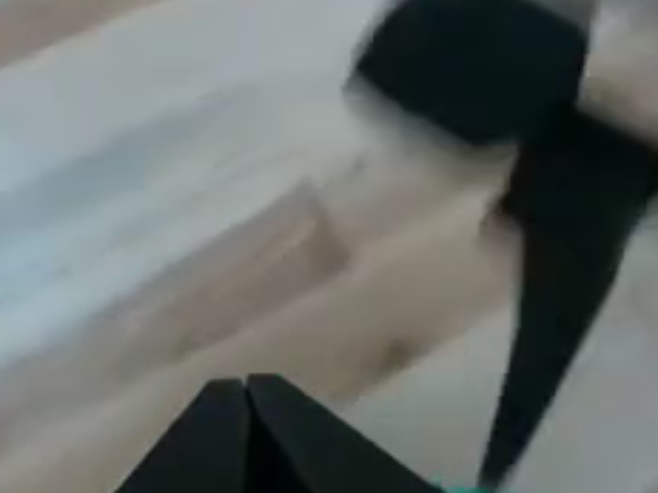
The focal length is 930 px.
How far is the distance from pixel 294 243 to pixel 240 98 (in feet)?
0.206

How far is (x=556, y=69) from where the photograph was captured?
0.192 metres

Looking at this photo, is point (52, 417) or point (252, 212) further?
point (252, 212)

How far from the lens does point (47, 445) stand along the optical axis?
0.314 metres

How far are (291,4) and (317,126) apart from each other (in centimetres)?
5.5

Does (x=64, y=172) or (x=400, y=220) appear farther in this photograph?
(x=400, y=220)

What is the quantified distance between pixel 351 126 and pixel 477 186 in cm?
5.7

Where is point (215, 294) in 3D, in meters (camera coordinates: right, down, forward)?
(-0.044, 0.018, 0.348)

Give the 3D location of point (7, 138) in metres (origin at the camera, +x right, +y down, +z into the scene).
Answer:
(-0.122, -0.041, 0.336)

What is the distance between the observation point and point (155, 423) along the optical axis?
329 mm

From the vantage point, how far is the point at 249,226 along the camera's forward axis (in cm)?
35.9

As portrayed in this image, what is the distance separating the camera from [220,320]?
347mm

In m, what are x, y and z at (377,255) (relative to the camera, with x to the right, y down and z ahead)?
(0.017, 0.003, 0.375)

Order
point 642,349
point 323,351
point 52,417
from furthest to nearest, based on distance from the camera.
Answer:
1. point 642,349
2. point 323,351
3. point 52,417

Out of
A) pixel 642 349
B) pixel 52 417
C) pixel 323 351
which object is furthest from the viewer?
pixel 642 349

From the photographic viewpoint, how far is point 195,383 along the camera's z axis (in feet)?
1.107

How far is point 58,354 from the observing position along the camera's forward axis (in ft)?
1.059

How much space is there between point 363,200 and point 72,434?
14.7cm

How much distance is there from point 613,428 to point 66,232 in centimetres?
22.9

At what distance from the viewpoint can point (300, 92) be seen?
38.1cm

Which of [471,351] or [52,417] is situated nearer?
[52,417]

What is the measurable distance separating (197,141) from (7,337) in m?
0.107

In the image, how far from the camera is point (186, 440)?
8.5cm
